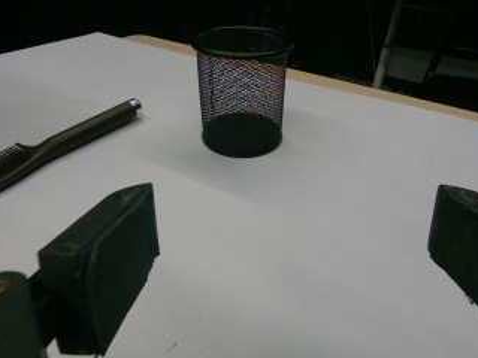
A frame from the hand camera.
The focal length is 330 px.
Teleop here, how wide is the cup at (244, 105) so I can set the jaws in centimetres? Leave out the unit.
7.4

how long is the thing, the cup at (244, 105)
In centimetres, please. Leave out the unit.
12.5

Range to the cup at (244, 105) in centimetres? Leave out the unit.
27.7

